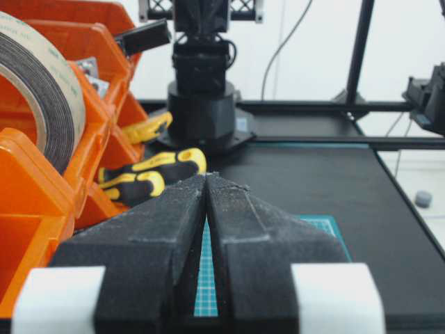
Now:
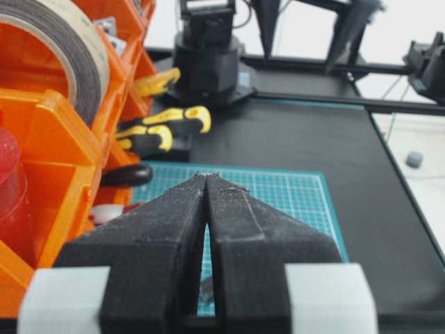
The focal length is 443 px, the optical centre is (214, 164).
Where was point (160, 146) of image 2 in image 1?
[152, 193]
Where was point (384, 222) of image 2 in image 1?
[404, 265]
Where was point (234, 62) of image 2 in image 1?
[230, 107]
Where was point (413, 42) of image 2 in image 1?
[411, 78]
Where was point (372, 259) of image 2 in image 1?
[396, 308]
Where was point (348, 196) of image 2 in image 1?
[362, 239]
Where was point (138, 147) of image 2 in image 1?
[127, 196]
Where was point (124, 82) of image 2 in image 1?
[105, 123]
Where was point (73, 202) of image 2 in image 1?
[34, 260]
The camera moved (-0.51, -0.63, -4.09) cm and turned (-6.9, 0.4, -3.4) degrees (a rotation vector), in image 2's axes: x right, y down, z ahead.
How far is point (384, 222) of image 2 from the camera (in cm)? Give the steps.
Same point in image 1: (404, 265)
Lens distortion: small
Without the rotation = (404, 265) rotated by (6.9, -0.4, 3.4) degrees = (392, 221)
Parallax in x = 392 − 384 = 8 px, too small to triangulate
Depth by eye ≈ 59.3 cm
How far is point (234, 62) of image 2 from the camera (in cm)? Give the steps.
Same point in image 1: (230, 107)
Lens distortion: small
Without the rotation = (230, 107) rotated by (6.9, -0.4, 3.4) degrees = (232, 53)
Parallax in y = 53 − 62 = -9 px, too small to triangulate
Depth by eye ≈ 76.9 cm
